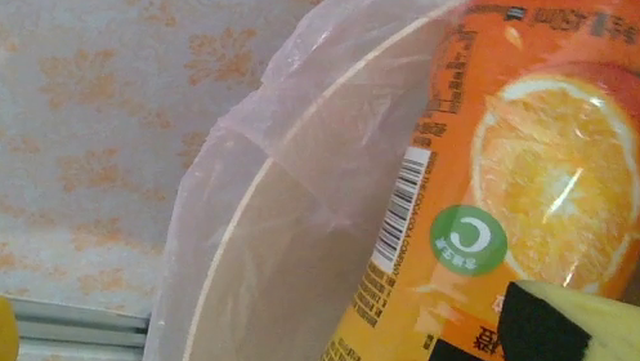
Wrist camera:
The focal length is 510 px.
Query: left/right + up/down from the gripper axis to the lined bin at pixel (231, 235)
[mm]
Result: Left: 8 millimeters and down: 41 millimeters
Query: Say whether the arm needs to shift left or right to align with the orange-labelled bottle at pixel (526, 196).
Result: Right
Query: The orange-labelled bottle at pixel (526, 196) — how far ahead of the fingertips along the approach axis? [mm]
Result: ~36 millimeters
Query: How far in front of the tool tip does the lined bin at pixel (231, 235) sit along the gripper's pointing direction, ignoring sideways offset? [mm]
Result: ~72 millimeters
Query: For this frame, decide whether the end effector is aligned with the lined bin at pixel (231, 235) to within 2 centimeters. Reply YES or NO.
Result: NO
